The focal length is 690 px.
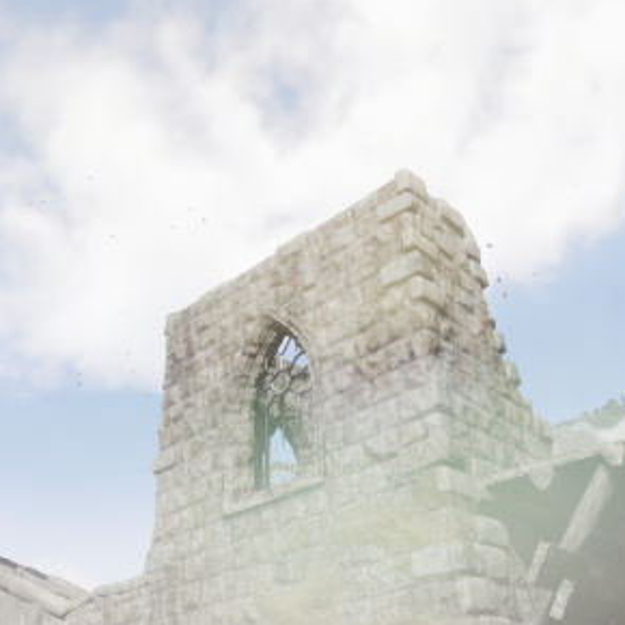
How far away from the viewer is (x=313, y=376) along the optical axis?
1055 centimetres

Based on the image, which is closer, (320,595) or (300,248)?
(320,595)

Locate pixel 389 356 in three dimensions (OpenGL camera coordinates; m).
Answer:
(1.11, -0.67, -9.62)

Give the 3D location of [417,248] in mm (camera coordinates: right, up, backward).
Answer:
(1578, 881, -10102)

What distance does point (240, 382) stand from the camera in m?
11.8

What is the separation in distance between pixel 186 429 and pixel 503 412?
220 inches

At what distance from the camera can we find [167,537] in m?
11.6

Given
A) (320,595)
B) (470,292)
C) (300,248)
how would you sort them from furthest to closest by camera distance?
(300,248) > (470,292) > (320,595)

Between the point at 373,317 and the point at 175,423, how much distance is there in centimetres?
465

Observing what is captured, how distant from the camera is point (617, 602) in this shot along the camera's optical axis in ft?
26.9

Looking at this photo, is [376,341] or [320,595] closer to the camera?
[320,595]

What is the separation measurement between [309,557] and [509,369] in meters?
4.32

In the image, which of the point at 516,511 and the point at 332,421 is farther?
the point at 332,421

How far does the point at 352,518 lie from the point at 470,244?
5.16 metres

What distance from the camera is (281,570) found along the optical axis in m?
9.50

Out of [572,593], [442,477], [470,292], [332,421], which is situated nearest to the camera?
[572,593]

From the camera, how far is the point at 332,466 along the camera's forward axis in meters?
9.57

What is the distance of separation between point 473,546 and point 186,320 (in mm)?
7727

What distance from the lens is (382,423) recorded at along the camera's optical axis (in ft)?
30.3

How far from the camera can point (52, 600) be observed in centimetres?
2081

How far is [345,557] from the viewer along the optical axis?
8791 millimetres

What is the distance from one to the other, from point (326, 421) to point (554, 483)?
11.2ft

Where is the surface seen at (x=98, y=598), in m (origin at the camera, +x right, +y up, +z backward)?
(-4.42, -6.06, -14.56)
